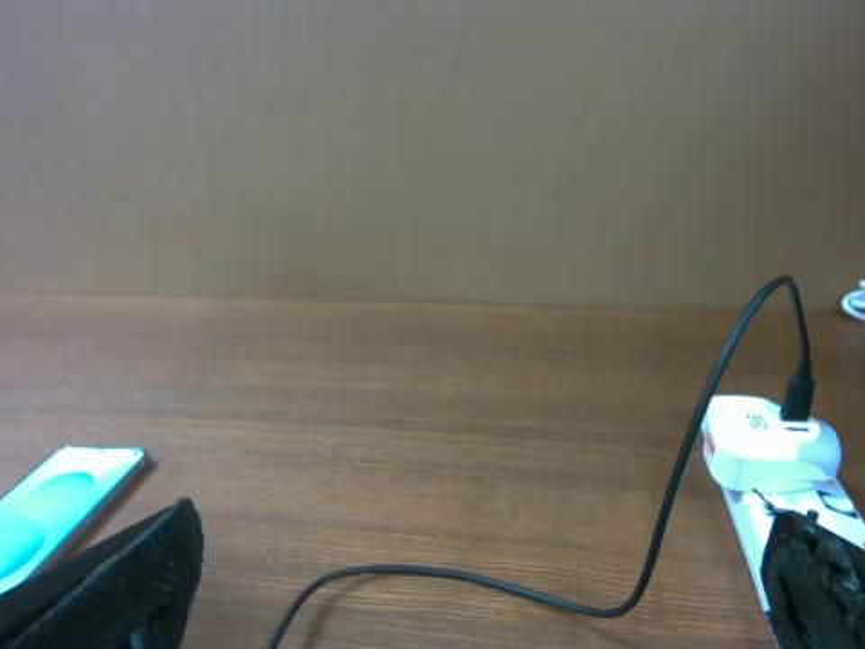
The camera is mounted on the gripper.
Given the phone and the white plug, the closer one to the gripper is the white plug.
